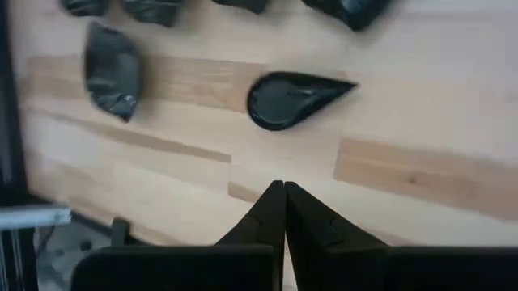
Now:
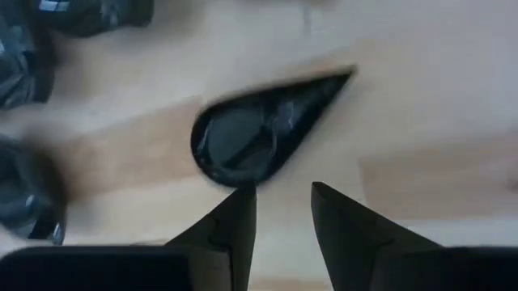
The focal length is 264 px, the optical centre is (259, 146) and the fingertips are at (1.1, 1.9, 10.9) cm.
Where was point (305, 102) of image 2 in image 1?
[325, 92]
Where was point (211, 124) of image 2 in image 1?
[267, 84]
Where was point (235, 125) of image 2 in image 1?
[280, 91]
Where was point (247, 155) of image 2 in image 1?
[278, 112]
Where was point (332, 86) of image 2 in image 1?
[344, 89]
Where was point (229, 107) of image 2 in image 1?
[282, 78]
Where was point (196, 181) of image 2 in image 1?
[240, 116]
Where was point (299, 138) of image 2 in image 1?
[314, 111]
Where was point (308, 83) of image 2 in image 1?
[331, 82]
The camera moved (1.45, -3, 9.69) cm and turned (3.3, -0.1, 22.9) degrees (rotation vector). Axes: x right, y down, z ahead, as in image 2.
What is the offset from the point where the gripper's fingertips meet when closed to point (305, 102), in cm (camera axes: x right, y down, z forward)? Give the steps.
In image 1: (325, 92)
Lens distortion: small
Corrected for the turn = (325, 92) rotated by (-3.3, 0.1, -22.9) degrees = (302, 86)
Parallax in y = 86 − 102 = -16 px
Pixels from centre = 86 − 146 = -60 px
Depth = (focal length × move down − pixels from centre × move ahead) / parallax = (264 × (-3) − (-60) × 9.69) / (-16) = (-792 − (-581.4)) / (-16) = -210.6 / (-16) = 13.2 cm
Right of the camera = (x − centre x) × depth / focal length = (305 − 259) × 13.2 / 264 = 2.3 cm
Down from the camera = (y − centre y) × depth / focal length = (102 − 146) × 13.2 / 264 = -2.2 cm
Offset = (right, down, depth) − fingertips = (2.3, -2.2, 13.2) − (1.1, 1.9, 10.9) = (1.2, -4.1, 2.3) cm
Between the fingers? no
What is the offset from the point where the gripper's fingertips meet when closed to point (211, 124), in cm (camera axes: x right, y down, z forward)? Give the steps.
In image 1: (267, 84)
Lens distortion: small
Corrected for the turn = (267, 84) rotated by (-3.3, 0.1, -22.9) degrees = (246, 101)
Parallax in x = 246 − 211 = 35 px
Pixels from centre = 246 − 259 = -13 px
Depth = (focal length × move right − pixels from centre × move ahead) / parallax = (264 × 1.45 − (-13) × 9.69) / 35 = (382.8 − (-125.97)) / 35 = 508.77 / 35 = 14.5 cm
Right of the camera = (x − centre x) × depth / focal length = (211 − 259) × 14.5 / 264 = -2.6 cm
Down from the camera = (y − centre y) × depth / focal length = (124 − 146) × 14.5 / 264 = -1.2 cm
Offset = (right, down, depth) − fingertips = (-2.6, -1.2, 14.5) − (1.1, 1.9, 10.9) = (-3.7, -3.1, 3.6) cm
Between the fingers? no
